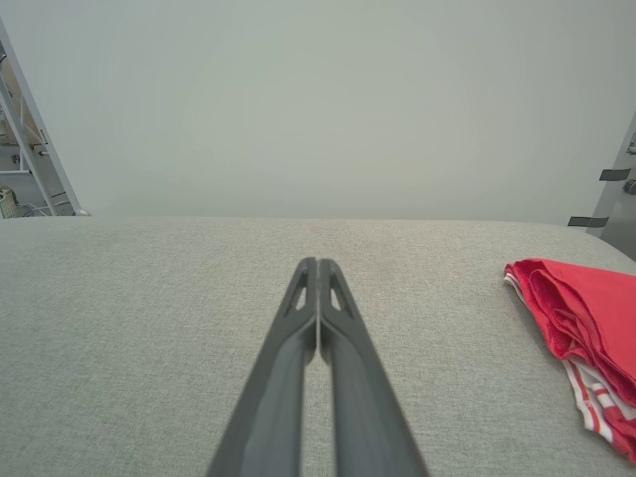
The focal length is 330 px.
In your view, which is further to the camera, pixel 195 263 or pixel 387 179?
pixel 387 179

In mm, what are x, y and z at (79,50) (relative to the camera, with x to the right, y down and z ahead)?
(-488, -386, 626)

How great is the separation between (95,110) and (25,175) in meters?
1.998

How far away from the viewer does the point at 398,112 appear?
589 mm

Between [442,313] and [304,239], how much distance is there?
0.651 feet

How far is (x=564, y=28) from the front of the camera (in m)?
0.484

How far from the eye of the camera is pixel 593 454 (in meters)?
0.199

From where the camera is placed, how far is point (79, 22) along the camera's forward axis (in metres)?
0.598

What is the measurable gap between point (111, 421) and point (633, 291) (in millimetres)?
432

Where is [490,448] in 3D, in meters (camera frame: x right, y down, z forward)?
(0.109, 0.132, 0.205)

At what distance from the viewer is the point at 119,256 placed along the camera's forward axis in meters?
0.400

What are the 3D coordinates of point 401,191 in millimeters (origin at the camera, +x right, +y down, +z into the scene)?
(168, -93, 662)

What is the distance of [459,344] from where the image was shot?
0.895ft

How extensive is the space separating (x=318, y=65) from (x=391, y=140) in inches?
7.44

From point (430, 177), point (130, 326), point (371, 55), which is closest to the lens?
point (130, 326)

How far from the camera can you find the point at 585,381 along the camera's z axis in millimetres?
233

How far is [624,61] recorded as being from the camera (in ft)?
1.611

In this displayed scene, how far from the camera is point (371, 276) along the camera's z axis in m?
0.353

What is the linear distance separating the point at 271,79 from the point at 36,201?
1.764 m

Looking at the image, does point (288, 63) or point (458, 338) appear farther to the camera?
point (288, 63)

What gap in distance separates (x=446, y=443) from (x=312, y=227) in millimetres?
317

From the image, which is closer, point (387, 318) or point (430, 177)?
point (387, 318)

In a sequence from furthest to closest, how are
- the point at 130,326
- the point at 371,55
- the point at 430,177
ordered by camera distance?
the point at 430,177, the point at 371,55, the point at 130,326
